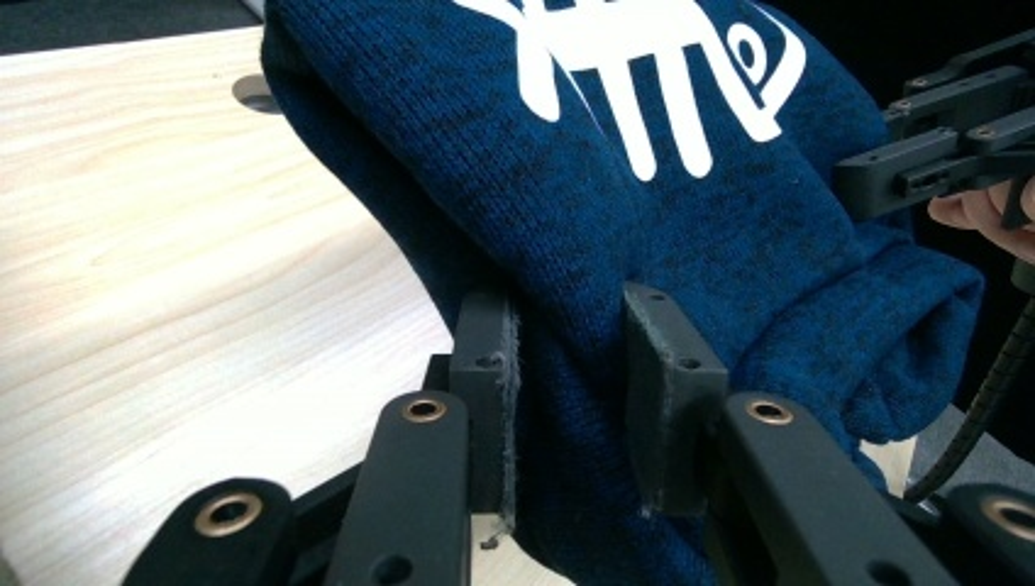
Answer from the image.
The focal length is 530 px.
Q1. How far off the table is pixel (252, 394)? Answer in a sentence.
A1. It's 0.000 m up.

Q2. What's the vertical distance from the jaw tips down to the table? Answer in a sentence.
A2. I'd estimate 0.173 m.

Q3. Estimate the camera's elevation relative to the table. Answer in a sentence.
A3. The camera is at 0.257 m.

